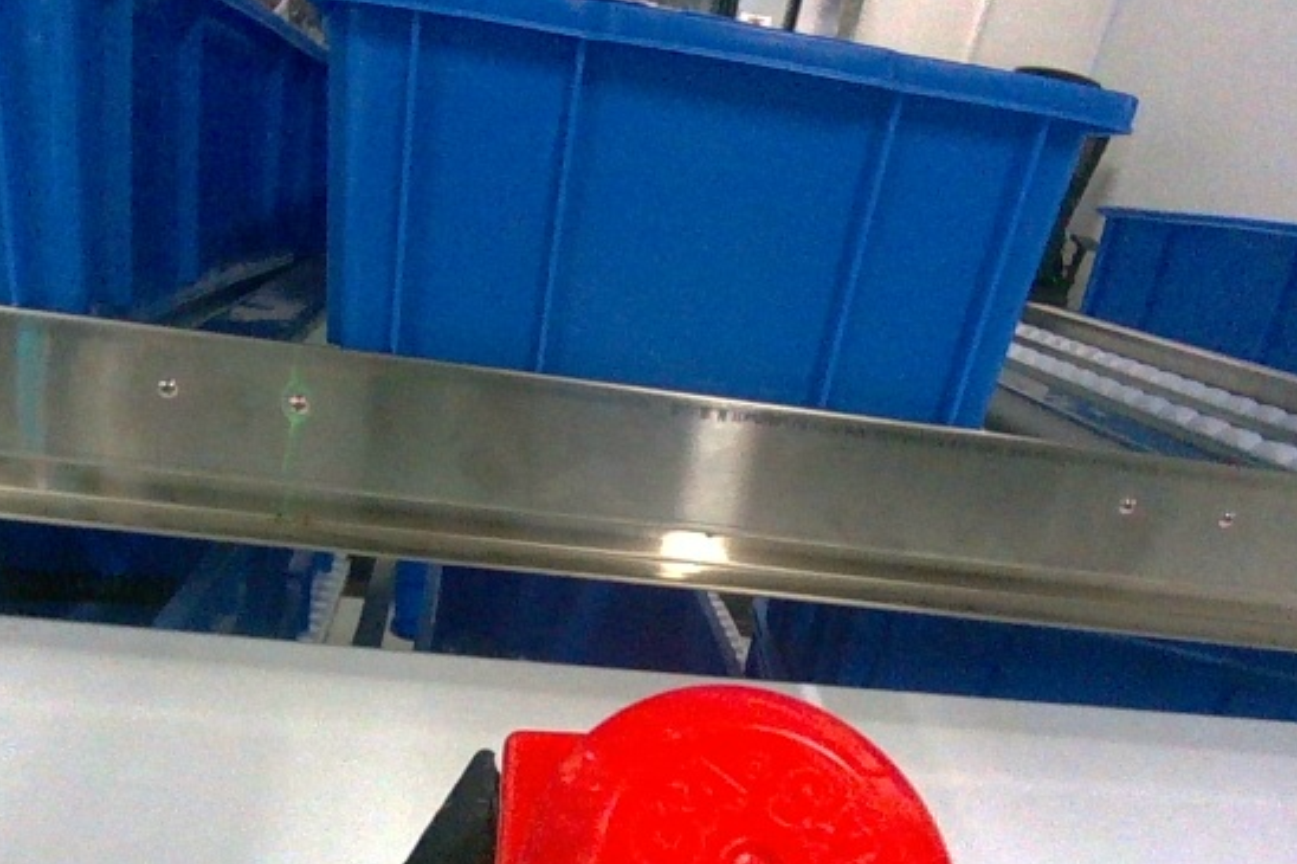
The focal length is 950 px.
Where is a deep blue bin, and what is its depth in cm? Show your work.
Position in the image: (604, 190)
Endpoints: (329, 151), (1042, 246)
Apparent span = sqrt((1042 - 329)^2 + (246 - 151)^2) = 719 px
Physical span: about 32.1 cm
Distance = focal length * physical span / apparent span = 950 * 32.1 / 719 = 42.4 cm
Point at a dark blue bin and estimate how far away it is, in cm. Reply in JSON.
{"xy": [24, 143], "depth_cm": 37.7}
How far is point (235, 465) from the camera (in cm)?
42.6
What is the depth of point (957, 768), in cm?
52.3
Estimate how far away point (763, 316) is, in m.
0.424
